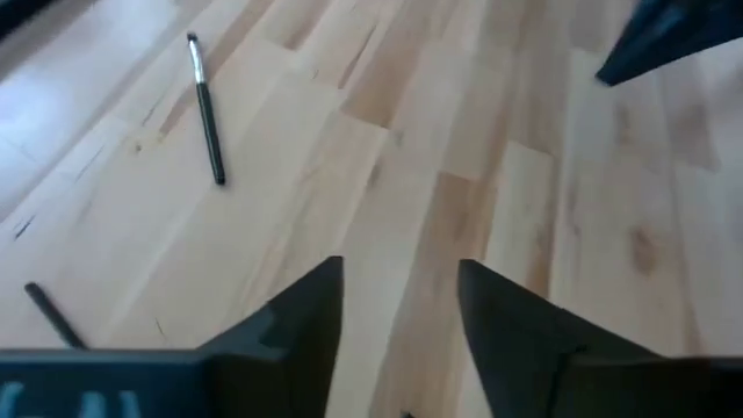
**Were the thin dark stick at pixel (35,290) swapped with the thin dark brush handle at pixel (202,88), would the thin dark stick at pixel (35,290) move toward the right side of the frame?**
yes

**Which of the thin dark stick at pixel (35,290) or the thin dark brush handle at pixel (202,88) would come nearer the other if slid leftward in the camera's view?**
the thin dark brush handle

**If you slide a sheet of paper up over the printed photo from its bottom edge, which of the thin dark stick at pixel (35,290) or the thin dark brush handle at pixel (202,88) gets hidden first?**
the thin dark stick

